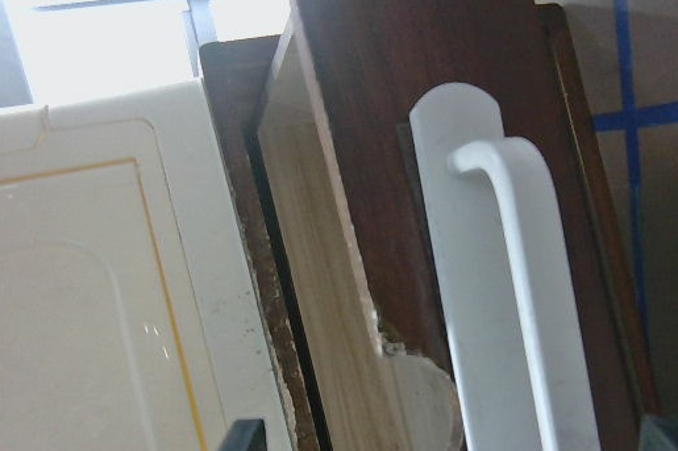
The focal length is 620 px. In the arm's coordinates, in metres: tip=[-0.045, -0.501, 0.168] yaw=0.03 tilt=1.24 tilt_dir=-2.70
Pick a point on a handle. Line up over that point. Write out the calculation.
Handle: pixel (514, 350)
Going straight down, the gripper lands at: (451, 419)
Offset right in the image ~ 0.003 m
Offset up in the image ~ 0.021 m
Image right, in the arm's axes = (cos(yaw), sin(yaw)) = (cos(0.03), sin(0.03)) = (1.000, 0.030)
Image up, in the arm's axes = (-sin(yaw), cos(yaw)) = (-0.030, 1.000)
Move = offset right * image right + offset up * image up = 0.003 * (1.000, 0.030) + 0.021 * (-0.030, 1.000) = (0.002, 0.021) m
Target = tip + move = (-0.045, -0.501) + (0.002, 0.021) = (-0.043, -0.480) m
Length of the move = sqrt(0.002**2 + 0.021**2) = 0.021 m
Lined up before the move (within 0.02 m)? 0.021 >= 0.02, so no
